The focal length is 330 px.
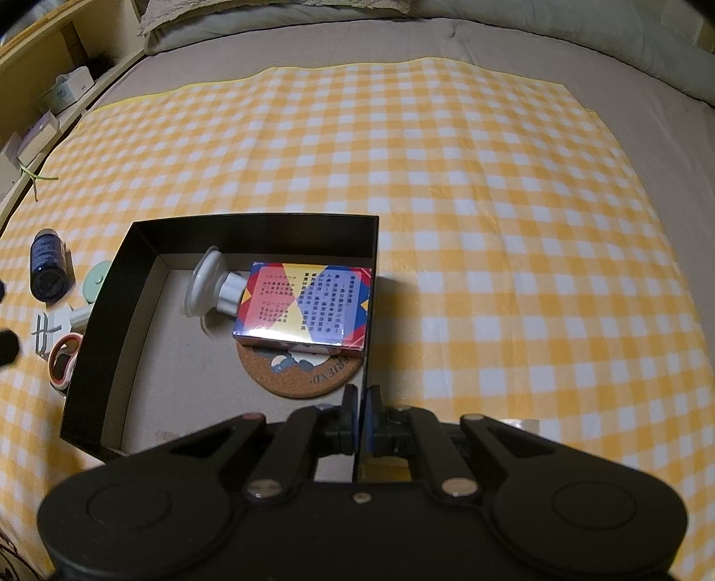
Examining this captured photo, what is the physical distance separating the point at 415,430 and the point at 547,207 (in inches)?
11.57

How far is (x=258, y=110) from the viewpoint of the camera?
380 mm

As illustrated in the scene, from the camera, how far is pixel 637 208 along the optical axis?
0.287 m

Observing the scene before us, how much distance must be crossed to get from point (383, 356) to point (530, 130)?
34.8 cm

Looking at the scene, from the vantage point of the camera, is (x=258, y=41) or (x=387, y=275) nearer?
(x=387, y=275)

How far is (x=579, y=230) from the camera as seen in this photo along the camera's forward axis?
27.3 cm

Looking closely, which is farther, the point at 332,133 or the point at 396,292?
the point at 332,133

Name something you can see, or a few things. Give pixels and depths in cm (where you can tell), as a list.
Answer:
- white knob [210, 286]: 21.9 cm
- colourful card box [309, 304]: 22.0 cm
- black open box [250, 226]: 22.1 cm
- cork coaster [300, 378]: 21.9 cm
- cloth [492, 179]: 30.2 cm
- wooden shelf [54, 67]

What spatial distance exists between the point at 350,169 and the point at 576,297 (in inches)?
9.78

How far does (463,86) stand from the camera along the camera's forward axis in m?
0.378

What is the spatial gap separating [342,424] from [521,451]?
0.173 feet

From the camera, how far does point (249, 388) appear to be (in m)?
0.224

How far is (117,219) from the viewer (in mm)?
311

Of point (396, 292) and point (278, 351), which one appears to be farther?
point (396, 292)

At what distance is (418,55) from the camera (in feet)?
1.477

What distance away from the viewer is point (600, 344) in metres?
0.223

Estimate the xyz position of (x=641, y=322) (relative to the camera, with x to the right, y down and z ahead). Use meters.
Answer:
(0.254, 0.011, 0.228)

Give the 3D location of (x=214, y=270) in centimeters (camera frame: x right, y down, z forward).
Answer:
(-10.7, -2.9, 22.0)
